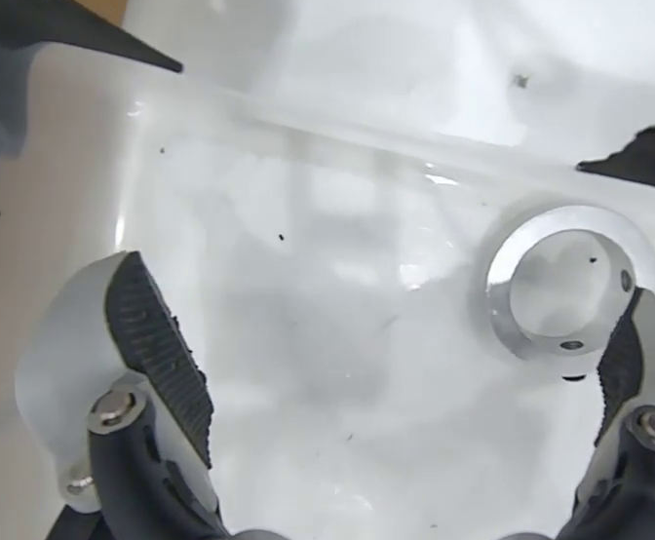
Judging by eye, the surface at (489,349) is 14.4 centimetres from the camera.
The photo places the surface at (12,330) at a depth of 13.2 centimetres.
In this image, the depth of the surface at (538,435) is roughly 14.7 centimetres.
